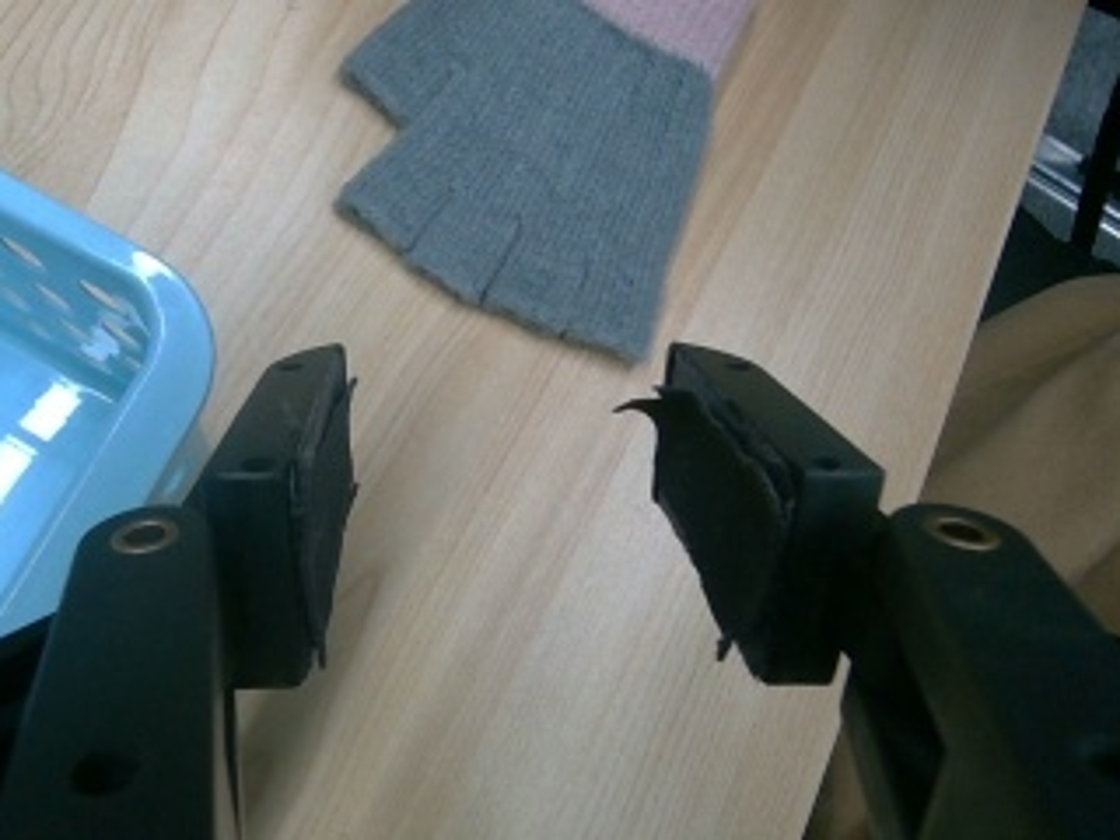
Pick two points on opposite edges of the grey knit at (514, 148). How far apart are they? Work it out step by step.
Actual span ≈ 9.4 cm
Endpoints: (387, 102), (683, 211)
Span in pixels = √((683 - 387)² + (211 - 102)²) = 315 px
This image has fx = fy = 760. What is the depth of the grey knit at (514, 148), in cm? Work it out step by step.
Depth = focal length × actual span / span in pixels = 760 × 9.4 / 315 = 22.7 cm
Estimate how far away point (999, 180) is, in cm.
25.5
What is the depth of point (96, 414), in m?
0.185
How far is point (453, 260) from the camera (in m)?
0.212
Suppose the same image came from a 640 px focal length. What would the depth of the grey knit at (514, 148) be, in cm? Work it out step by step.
Depth = focal length × actual span / span in pixels = 640 × 9.4 / 315 = 19.1 cm
